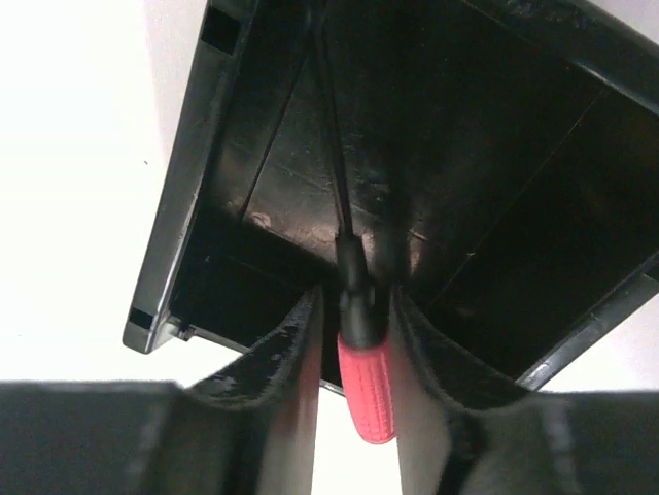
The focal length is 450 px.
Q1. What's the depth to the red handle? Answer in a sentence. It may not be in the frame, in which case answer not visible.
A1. It's 15.8 cm away.

